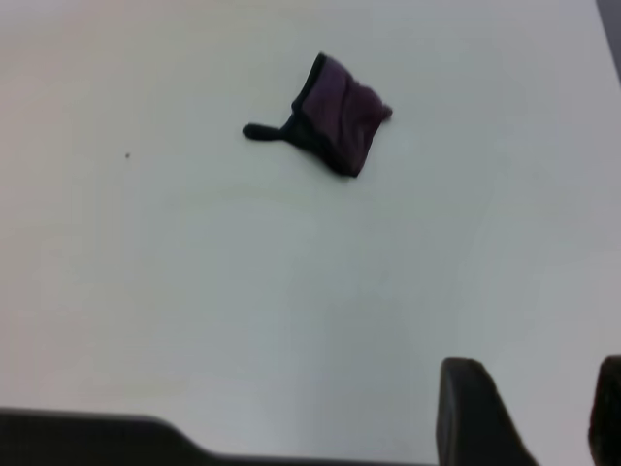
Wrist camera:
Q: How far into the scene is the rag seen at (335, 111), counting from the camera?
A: 590 mm
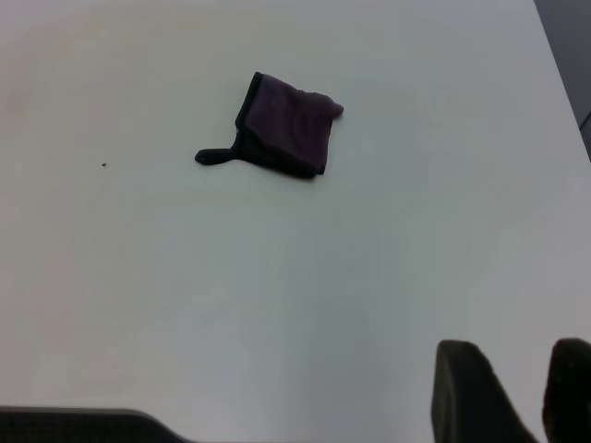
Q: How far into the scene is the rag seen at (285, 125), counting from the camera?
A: 588 mm
